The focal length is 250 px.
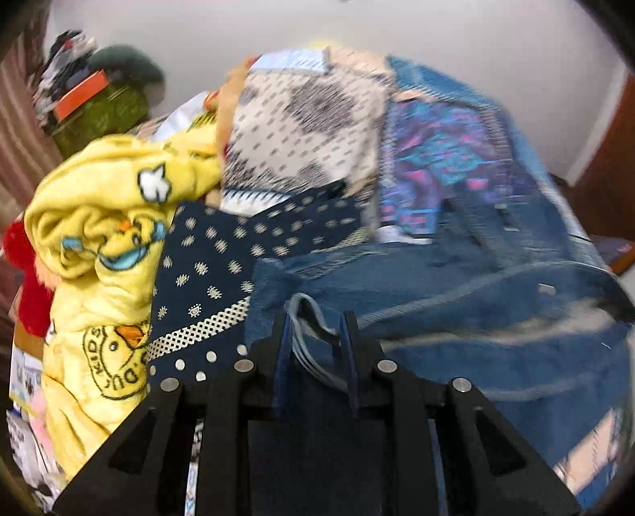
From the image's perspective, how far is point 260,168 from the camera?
0.968 feet

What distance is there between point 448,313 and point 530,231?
165mm

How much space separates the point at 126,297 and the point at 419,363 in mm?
235

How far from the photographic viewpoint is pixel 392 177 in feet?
1.00

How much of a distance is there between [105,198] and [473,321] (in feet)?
1.08

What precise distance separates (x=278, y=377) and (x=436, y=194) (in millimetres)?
284

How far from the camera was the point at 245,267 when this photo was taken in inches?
8.29

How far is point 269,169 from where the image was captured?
0.978 feet

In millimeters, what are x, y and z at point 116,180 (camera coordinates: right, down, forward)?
(-205, -79, 183)

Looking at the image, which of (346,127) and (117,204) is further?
(346,127)

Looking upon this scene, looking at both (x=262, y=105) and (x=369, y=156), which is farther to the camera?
(x=369, y=156)

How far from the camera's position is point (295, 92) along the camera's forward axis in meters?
0.29

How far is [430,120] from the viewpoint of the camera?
0.33 meters

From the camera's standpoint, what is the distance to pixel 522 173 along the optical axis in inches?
12.49

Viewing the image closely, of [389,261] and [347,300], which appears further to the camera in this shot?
[389,261]

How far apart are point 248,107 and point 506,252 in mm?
337

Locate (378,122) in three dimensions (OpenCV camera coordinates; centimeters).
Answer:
(9.4, -20.8, 33.6)

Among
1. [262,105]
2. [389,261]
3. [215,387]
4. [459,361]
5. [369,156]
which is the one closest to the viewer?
[215,387]

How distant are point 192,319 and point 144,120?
1.44 metres

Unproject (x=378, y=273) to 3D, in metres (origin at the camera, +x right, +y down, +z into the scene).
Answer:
(0.048, 0.012, 0.192)

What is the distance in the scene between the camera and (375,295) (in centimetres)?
17.6

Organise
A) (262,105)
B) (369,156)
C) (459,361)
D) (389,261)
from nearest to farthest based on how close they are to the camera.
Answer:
(459,361), (389,261), (262,105), (369,156)

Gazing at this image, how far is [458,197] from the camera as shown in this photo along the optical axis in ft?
0.74
